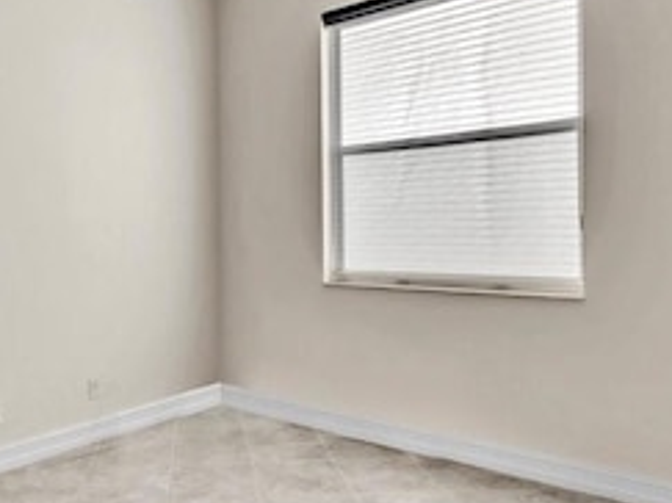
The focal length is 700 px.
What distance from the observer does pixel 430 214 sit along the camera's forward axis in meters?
3.90

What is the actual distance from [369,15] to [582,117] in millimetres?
1307

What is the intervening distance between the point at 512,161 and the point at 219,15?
2.17 metres

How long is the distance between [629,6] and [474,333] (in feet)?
5.24

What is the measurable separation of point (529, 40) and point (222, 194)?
206 centimetres

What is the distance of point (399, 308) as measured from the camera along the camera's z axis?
12.9 feet

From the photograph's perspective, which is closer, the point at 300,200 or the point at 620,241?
the point at 620,241

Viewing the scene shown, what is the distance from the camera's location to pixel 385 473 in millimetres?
3493

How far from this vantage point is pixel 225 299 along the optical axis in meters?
4.61

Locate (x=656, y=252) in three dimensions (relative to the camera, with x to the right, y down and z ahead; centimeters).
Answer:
(127, 0, 318)

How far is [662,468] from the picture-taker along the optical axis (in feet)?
10.5

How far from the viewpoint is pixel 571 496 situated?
131 inches

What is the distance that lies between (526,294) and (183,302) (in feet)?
6.64

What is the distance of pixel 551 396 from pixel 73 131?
2.71 meters

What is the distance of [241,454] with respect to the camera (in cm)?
367

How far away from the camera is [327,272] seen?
13.8ft

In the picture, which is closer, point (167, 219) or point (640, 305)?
point (640, 305)

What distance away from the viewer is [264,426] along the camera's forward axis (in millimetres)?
4178

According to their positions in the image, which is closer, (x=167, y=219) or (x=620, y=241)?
(x=620, y=241)

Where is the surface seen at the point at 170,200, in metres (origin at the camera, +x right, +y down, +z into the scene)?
(-1.06, -0.32, 4.24)

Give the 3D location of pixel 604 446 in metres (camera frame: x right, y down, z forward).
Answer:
(1.11, 0.84, 3.32)
